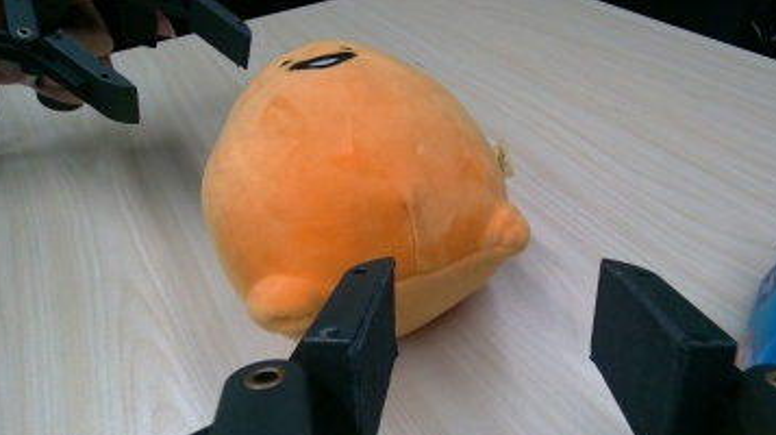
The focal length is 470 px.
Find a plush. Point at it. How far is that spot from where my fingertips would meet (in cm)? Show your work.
Where the fingertips would meet: at (486, 286), depth ≈ 11.2 cm
Plush: at (355, 177), depth ≈ 16.4 cm
Forward = object depth − fingertip depth = 16.4 − 11.2 = 5.2 cm
Right of the fingertips ≈ -4.1 cm
Down from the fingertips ≈ -3.5 cm
Distance = √(forward² + right² + down²) = √(5.2² + (-4.1)² + (-3.5)²) = 7.5 cm
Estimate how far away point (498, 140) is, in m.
0.344
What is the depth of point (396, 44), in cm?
47.3
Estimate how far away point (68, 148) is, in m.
0.355
